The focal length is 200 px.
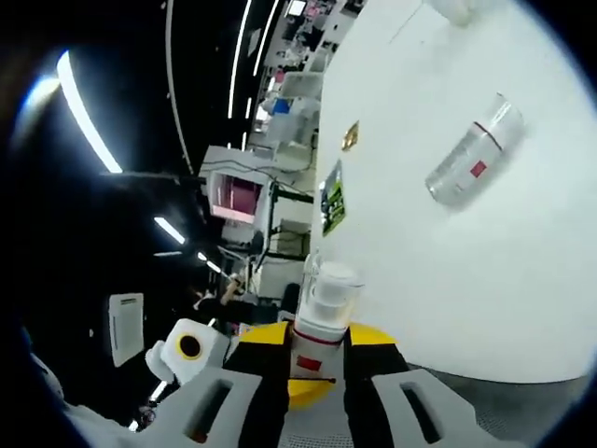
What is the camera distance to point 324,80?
799 millimetres

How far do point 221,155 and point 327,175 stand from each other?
4718 mm

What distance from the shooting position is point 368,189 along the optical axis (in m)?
0.31

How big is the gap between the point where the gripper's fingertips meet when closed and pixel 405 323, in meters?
0.12

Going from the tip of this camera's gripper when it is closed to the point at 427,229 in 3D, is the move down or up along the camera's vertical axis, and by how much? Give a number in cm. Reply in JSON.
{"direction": "up", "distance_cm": 6.0}

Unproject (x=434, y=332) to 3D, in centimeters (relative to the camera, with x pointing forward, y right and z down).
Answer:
(14.6, 11.9, 9.5)

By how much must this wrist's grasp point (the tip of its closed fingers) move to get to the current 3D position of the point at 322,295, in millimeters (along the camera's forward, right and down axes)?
(-42, -6, -28)

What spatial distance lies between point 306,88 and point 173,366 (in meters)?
2.10

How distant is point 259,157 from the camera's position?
12.286 feet

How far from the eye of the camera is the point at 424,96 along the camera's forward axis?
0.611 feet

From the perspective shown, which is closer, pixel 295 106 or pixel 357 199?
pixel 357 199

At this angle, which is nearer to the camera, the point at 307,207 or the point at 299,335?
the point at 299,335

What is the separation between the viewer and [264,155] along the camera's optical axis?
3748 mm

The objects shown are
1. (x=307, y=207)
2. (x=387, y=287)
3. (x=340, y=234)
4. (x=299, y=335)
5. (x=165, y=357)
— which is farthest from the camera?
(x=307, y=207)

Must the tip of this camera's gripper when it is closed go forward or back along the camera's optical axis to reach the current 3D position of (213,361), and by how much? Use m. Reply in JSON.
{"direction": "forward", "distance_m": 0.021}

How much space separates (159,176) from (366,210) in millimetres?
562

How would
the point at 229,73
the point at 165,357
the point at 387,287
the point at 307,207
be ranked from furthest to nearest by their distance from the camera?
the point at 229,73 → the point at 307,207 → the point at 387,287 → the point at 165,357

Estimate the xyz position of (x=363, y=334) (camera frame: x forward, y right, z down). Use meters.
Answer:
(0.087, 0.026, 0.050)

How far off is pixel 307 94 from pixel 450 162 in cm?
204.4

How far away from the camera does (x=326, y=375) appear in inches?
3.99

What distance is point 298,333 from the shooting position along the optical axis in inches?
3.77

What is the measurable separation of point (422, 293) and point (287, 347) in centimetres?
15.4

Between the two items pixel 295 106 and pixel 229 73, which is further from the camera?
pixel 229 73

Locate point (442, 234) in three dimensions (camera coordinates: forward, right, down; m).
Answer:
(0.164, 0.130, 0.001)

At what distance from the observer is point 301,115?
2392mm

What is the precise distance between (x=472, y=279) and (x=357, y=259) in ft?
0.65

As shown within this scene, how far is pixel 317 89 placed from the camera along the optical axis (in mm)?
1559
